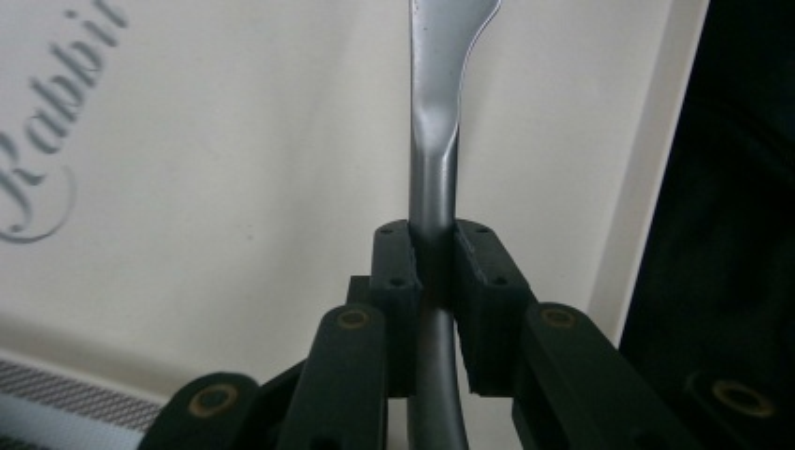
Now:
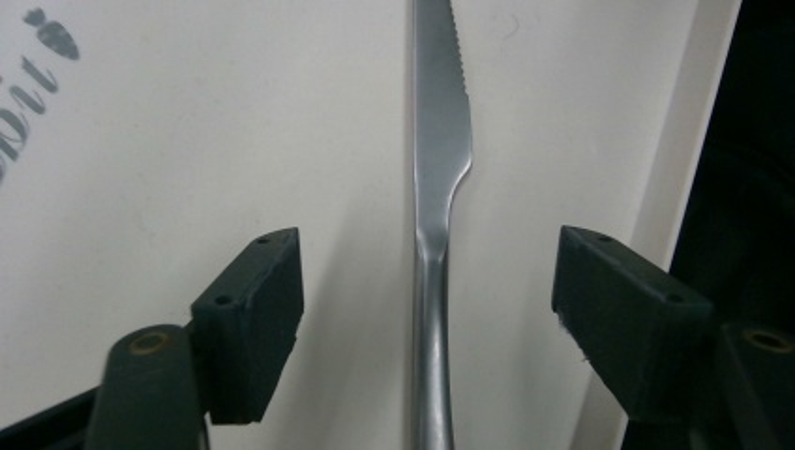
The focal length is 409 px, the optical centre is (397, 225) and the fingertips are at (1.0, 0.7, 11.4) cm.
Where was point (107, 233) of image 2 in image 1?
[179, 156]
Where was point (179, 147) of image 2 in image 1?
[238, 79]
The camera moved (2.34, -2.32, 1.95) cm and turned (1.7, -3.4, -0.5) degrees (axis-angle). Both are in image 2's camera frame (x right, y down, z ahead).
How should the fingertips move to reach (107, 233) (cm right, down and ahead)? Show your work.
Match in image 1: (179, 156)
Lens distortion: small
Without the rotation = (179, 156) rotated by (-1.7, 3.4, 0.5) degrees = (211, 169)
Parallax in x = 211 - 107 = 104 px
Pixels from centre = 211 - 397 = -186 px
Depth = (focal length × move right - pixels from centre × move ahead) / parallax = (409 × 2.34 - (-186) × 1.95) / 104 = (957.06 - (-362.7)) / 104 = 1319.76 / 104 = 12.7 cm
Right of the camera = (x - centre x) × depth / focal length = (107 - 397) × 12.7 / 409 = -9.0 cm
Down from the camera = (y - centre y) × depth / focal length = (233 - 225) × 12.7 / 409 = 0.2 cm
Offset = (right, down, depth) - fingertips = (-9.0, 0.2, 12.7) - (1.0, 0.7, 11.4) = (-10.0, -0.5, 1.3) cm
Would closing now pinch that exact spot? no
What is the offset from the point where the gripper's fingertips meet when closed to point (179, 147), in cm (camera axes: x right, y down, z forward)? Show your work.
Match in image 1: (238, 79)
Lens distortion: small
Without the rotation = (238, 79) rotated by (-1.7, 3.4, 0.5) degrees = (268, 94)
Parallax in x = 268 - 179 = 89 px
Pixels from centre = 268 - 397 = -129 px
Depth = (focal length × move right - pixels from centre × move ahead) / parallax = (409 × 2.34 - (-129) × 1.95) / 89 = (957.06 - (-251.55)) / 89 = 1208.61 / 89 = 13.6 cm
Right of the camera = (x - centre x) × depth / focal length = (179 - 397) × 13.6 / 409 = -7.2 cm
Down from the camera = (y - centre y) × depth / focal length = (147 - 225) × 13.6 / 409 = -2.6 cm
Offset = (right, down, depth) - fingertips = (-7.2, -2.6, 13.6) - (1.0, 0.7, 11.4) = (-8.2, -3.3, 2.2) cm
Would closing now pinch that exact spot? no
